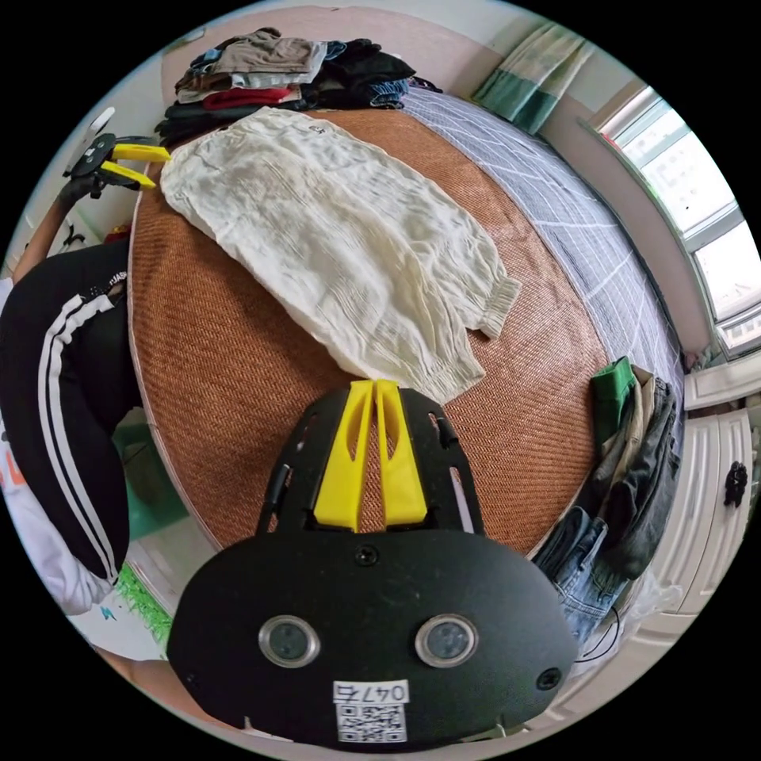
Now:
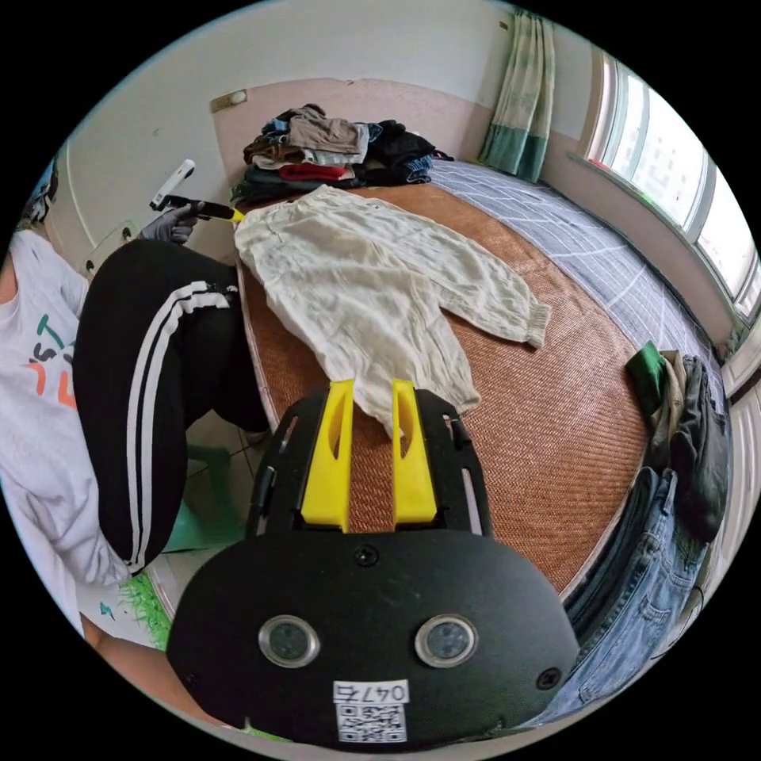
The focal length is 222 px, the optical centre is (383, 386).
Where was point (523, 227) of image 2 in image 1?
[508, 179]
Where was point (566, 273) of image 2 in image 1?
[549, 247]
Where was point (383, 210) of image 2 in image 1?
[326, 135]
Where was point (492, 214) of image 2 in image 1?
[472, 157]
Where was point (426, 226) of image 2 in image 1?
[374, 159]
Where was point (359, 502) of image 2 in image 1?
hidden
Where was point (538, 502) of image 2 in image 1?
hidden
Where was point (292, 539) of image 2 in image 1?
on the gripper
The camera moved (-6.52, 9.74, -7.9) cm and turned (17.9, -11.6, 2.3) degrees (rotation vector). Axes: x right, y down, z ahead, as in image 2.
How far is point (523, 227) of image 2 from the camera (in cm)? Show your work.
Same point in image 1: (508, 179)
Lens distortion: too large to triangulate
Depth ≈ 54.2 cm
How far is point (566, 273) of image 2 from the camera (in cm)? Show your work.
Same point in image 1: (549, 247)
Lens distortion: too large to triangulate
Depth ≈ 43.9 cm
